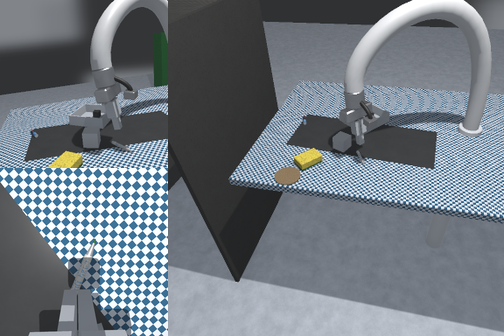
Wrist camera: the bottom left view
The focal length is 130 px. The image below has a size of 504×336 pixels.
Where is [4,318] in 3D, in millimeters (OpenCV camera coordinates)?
(-106, 88, 166)

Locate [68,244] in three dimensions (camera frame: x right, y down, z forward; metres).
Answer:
(-0.020, -0.010, 0.163)

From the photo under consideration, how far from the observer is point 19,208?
0.16m

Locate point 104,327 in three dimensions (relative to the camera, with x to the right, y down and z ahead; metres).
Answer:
(0.027, 0.101, 0.171)

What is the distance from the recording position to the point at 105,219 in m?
0.16

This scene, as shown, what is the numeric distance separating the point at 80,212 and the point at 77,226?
0.02m

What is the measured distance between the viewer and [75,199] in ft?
0.52

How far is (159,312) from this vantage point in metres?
0.17

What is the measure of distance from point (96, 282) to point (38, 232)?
9.8 cm

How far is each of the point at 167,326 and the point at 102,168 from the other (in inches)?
8.73

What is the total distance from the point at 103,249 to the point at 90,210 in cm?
5.2

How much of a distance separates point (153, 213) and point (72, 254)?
0.374 ft

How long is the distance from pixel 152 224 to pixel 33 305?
0.19 m

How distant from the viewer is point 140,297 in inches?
6.70

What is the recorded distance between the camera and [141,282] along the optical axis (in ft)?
0.55

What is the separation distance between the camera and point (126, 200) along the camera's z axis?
0.530 ft

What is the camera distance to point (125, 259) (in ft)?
0.55

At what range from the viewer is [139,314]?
0.17 metres
